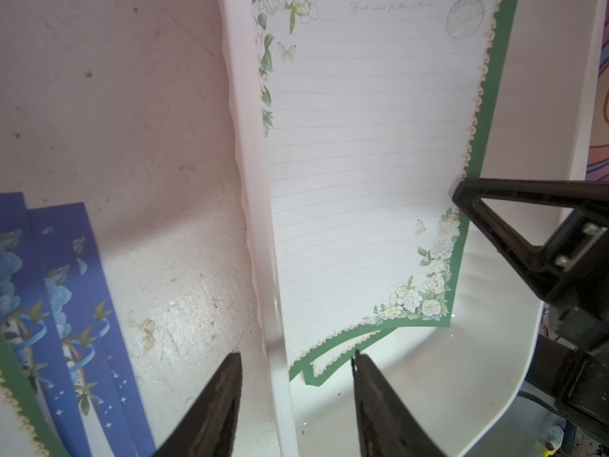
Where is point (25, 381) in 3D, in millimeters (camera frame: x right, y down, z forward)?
(-128, 66, 113)

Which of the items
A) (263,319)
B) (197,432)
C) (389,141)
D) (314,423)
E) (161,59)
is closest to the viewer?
(197,432)

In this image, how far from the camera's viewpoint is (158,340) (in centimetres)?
14.4

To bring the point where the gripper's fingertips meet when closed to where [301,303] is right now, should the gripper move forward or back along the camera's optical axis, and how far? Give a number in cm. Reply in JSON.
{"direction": "forward", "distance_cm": 8.5}

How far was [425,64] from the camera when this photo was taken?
18.0 cm

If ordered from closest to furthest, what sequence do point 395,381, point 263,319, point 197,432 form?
point 197,432, point 263,319, point 395,381

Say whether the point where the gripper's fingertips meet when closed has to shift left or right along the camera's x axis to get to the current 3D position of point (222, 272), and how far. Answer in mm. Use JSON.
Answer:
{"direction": "left", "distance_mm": 47}

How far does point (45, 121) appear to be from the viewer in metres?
0.103

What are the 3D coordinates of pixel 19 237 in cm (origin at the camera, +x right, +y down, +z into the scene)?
(-12.3, 0.4, 10.5)

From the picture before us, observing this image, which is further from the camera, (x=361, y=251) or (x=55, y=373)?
(x=361, y=251)

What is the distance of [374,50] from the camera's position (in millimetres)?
161

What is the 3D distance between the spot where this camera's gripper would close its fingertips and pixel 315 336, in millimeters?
103

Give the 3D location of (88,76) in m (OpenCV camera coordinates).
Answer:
(-0.094, -0.062, 0.107)

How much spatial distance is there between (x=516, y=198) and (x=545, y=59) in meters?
0.109

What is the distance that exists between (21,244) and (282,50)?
151 mm

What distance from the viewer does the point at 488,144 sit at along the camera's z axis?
0.222 metres

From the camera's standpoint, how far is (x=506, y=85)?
206 mm

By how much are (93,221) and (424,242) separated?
23.5cm

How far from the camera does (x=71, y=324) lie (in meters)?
0.121

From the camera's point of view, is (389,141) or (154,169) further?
(389,141)

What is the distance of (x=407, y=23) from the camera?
0.544 feet

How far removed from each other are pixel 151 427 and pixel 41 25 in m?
0.196

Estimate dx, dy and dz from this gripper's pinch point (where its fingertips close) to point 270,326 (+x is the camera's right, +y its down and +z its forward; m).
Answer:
(-0.010, -0.014, 0.002)

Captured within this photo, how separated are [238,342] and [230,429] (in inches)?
3.50

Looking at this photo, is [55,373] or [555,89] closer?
[55,373]

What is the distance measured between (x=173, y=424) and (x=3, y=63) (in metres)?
0.191

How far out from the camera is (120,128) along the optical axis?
0.116 meters
